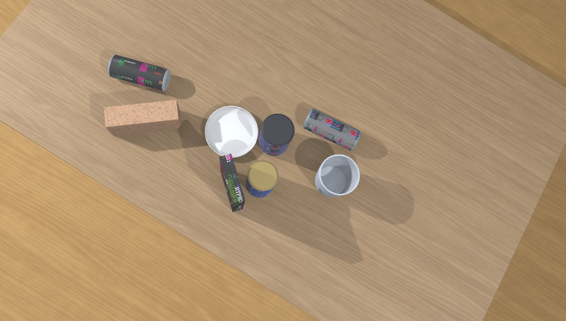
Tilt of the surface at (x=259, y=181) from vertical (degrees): 90 deg
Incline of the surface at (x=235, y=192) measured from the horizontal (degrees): 0 deg
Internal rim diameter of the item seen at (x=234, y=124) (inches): 4.8 inches
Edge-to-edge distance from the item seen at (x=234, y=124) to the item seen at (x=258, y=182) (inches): 1.7 inches
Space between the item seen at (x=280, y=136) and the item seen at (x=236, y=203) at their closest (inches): 3.4 inches
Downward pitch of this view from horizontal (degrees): 77 deg
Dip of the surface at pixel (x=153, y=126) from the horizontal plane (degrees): 90 deg
